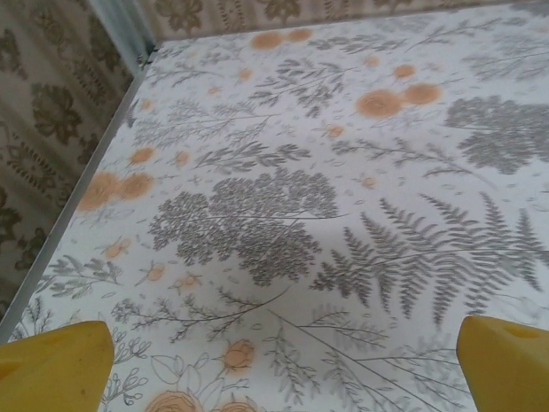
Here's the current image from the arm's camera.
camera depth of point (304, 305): 230 mm.
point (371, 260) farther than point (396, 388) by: 46 mm.
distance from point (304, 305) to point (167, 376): 100 mm.
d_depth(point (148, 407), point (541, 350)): 141 mm.
